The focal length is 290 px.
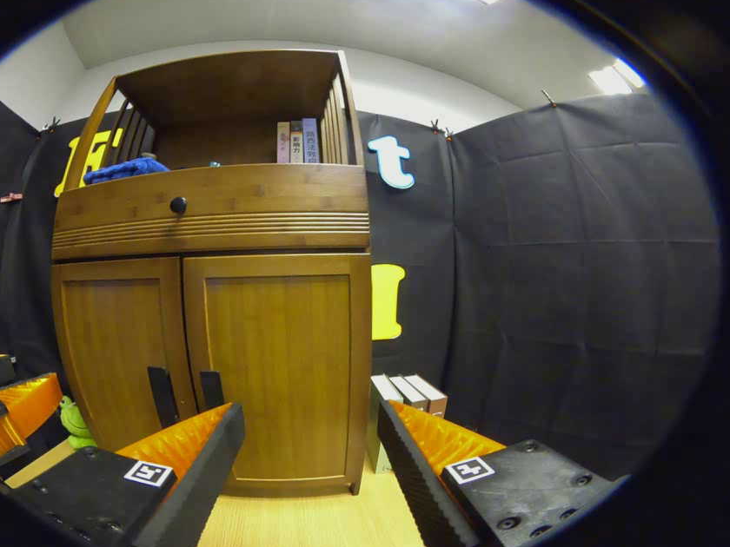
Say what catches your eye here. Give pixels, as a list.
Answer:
- green toy (76,423)

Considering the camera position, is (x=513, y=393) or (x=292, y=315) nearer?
(x=292, y=315)

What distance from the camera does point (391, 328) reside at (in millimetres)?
1061

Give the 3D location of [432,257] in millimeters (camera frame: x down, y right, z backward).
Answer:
(-77, 289, -1152)

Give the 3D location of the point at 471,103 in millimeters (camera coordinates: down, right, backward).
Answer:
(-1241, 774, -1406)

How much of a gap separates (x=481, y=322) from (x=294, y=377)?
2.939 feet

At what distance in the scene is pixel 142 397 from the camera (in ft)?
0.97

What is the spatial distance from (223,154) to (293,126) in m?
0.25

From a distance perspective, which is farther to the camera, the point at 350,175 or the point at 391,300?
the point at 391,300

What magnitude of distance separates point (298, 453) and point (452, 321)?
3.108ft

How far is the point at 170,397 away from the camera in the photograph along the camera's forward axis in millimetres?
283

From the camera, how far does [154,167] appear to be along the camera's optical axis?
0.35 meters

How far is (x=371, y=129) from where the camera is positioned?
3.645 ft

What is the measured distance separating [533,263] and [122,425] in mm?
1267

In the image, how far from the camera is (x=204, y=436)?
87mm

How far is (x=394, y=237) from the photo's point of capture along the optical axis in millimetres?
1087

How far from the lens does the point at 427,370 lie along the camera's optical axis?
112.5cm
